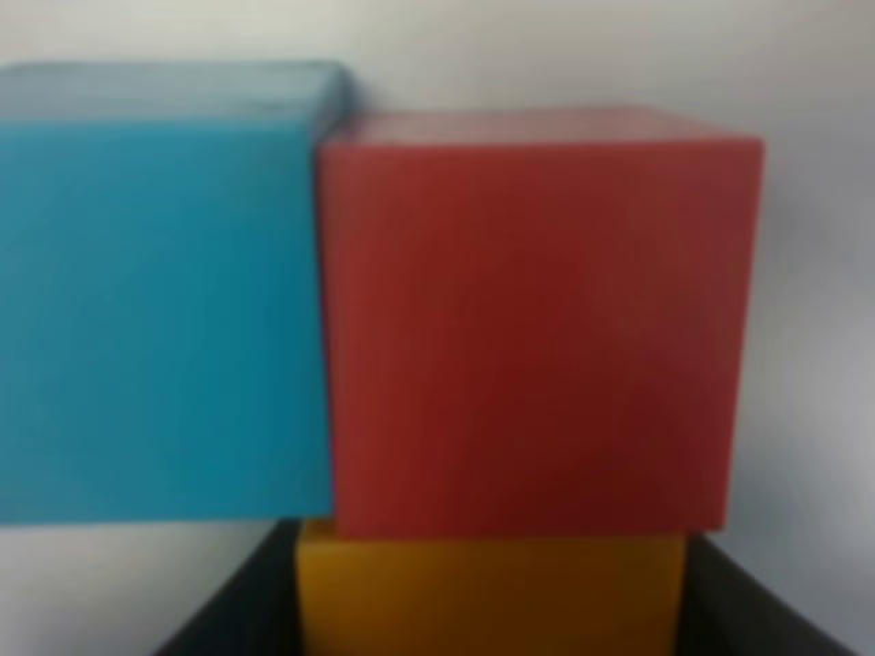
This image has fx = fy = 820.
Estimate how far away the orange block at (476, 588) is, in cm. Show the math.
Real span ≈ 4.4 cm
Edge pixels: (300, 588), (680, 588)
Apparent span = 680 - 300 = 380 px
Depth = focal length × real span / apparent span = 820 × 4.4 / 380 = 9.5 cm
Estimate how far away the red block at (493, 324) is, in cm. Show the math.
Real span ≈ 4.1 cm
Edge pixels: (328, 328), (744, 319)
Apparent span = √((744 - 328)² + (328 - 319)²) = 416 px
Depth = focal length × real span / apparent span = 820 × 4.1 / 416 = 8.1 cm
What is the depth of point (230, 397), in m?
0.083
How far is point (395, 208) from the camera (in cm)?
7.6
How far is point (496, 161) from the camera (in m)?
0.074
